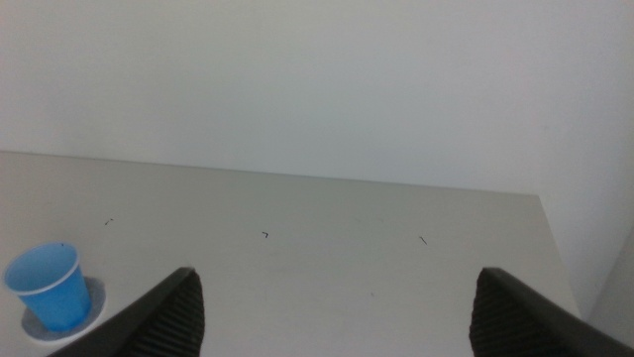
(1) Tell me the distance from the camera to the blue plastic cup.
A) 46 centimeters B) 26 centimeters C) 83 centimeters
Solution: A
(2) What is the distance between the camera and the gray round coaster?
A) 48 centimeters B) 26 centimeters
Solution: A
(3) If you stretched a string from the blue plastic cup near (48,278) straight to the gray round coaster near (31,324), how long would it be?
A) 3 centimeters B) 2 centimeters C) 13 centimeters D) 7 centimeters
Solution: D
